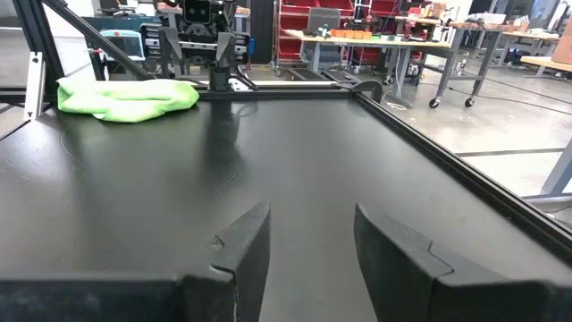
<question>what length is the green cloth
Answer in cm.</question>
<answer>About 27.8 cm.</answer>
<question>How far is the green cloth from where the picture was taken? Answer in cm.</question>
<answer>About 60.1 cm.</answer>
